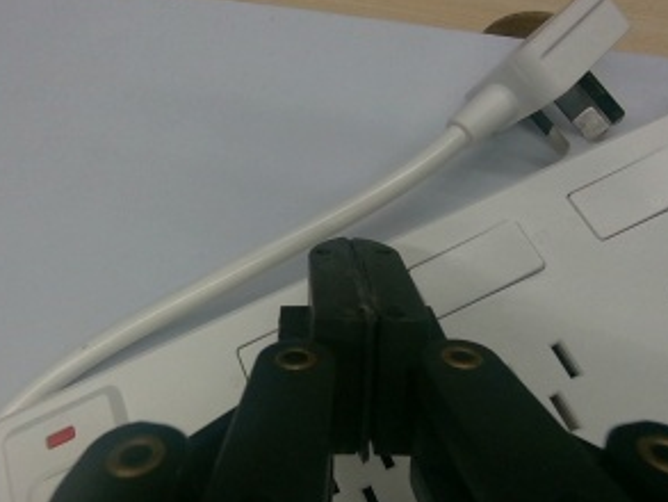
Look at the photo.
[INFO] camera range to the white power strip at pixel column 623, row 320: 4.4 inches.
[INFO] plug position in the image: column 555, row 55
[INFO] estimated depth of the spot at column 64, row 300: 5.9 inches.
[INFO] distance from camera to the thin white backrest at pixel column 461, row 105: Not in the image.
